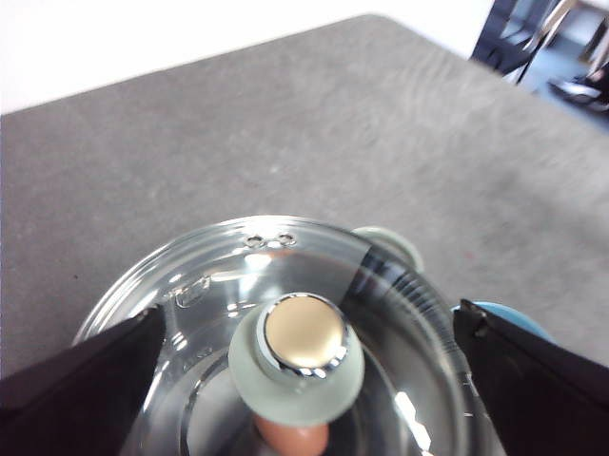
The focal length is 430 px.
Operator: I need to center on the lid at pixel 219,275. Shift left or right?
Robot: left
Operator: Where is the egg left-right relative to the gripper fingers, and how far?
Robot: 16 mm left
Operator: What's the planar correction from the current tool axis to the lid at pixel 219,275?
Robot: 67 mm left; 68 mm down
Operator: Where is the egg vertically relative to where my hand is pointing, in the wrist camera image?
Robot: 162 mm down
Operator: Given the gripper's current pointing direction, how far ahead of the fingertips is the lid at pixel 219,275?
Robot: 172 mm
